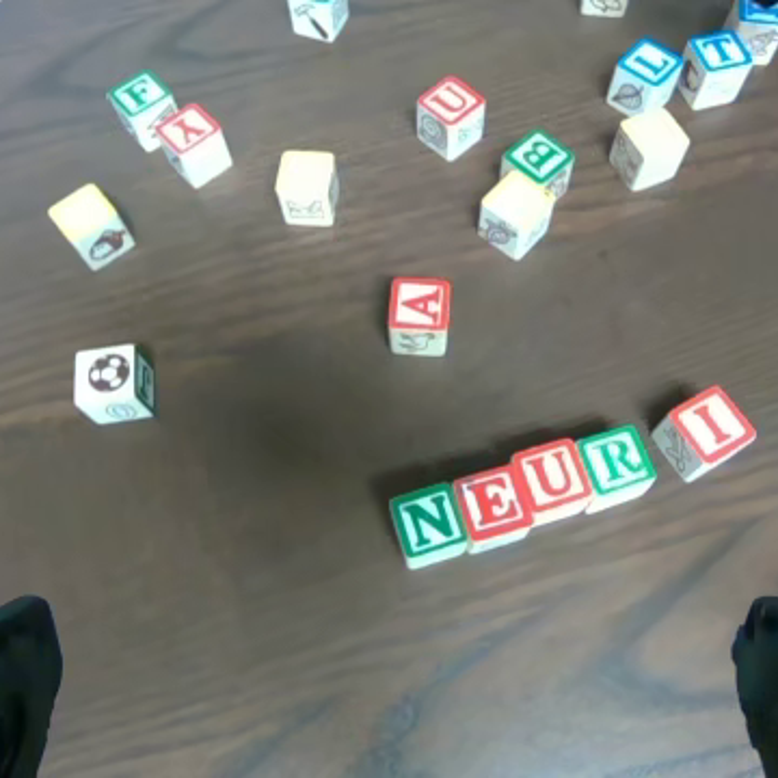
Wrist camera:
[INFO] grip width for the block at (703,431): 39 millimeters.
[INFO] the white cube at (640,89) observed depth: 417 millimeters.
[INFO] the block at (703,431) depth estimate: 324 millimeters.
